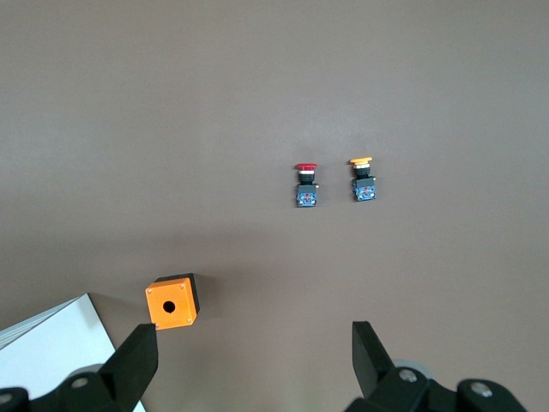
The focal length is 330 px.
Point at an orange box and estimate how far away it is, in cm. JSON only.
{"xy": [172, 299], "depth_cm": 58.1}
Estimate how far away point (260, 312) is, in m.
0.651
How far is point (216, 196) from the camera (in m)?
0.627
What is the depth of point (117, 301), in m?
0.645
